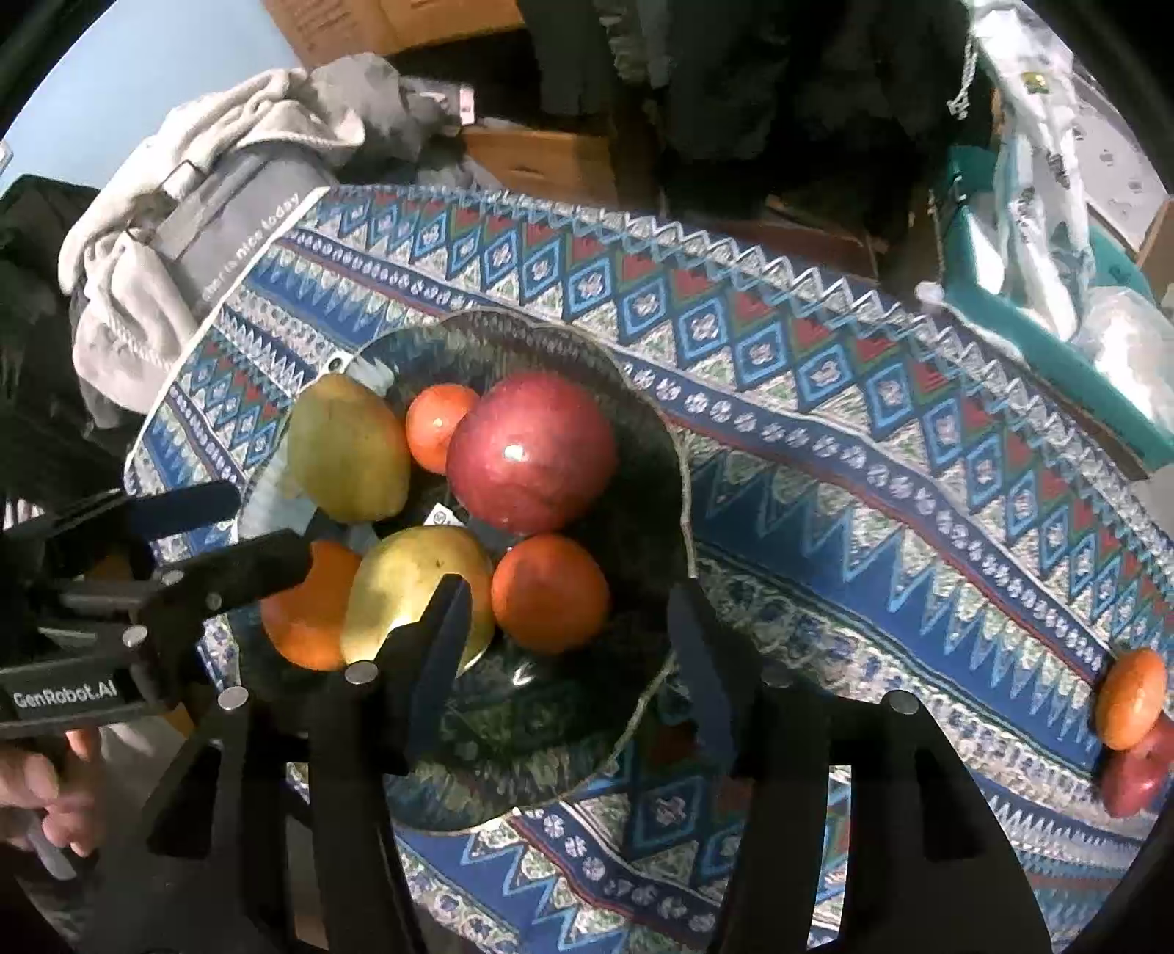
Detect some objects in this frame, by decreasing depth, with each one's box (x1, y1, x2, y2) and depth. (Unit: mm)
1. cardboard box: [464, 127, 618, 208], 630 mm
2. dark glass plate: [233, 310, 693, 832], 182 mm
3. red apple: [447, 371, 617, 535], 162 mm

